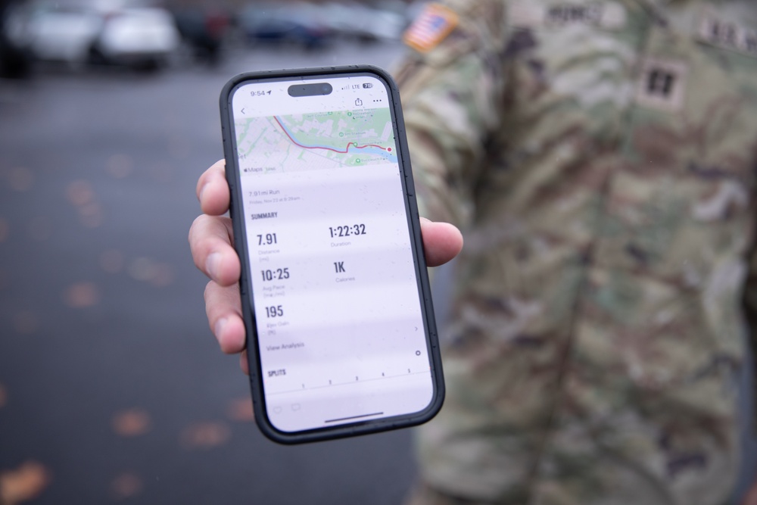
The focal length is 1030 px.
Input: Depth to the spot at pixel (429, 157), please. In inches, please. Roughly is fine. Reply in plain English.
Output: From the viewpoint of this photo, the spot at pixel (429, 157) is 23 in away.
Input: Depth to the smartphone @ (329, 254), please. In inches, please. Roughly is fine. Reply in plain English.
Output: From the viewpoint of this photo, the smartphone @ (329, 254) is 18 in away.
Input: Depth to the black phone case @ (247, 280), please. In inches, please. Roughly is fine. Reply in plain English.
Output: From the viewpoint of this photo, the black phone case @ (247, 280) is 18 in away.
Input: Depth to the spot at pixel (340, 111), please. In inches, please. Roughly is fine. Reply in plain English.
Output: From the viewpoint of this photo, the spot at pixel (340, 111) is 19 in away.
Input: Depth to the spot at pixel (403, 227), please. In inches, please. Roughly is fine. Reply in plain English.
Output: From the viewpoint of this photo, the spot at pixel (403, 227) is 18 in away.
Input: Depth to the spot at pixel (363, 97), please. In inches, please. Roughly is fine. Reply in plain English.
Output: From the viewpoint of this photo, the spot at pixel (363, 97) is 19 in away.
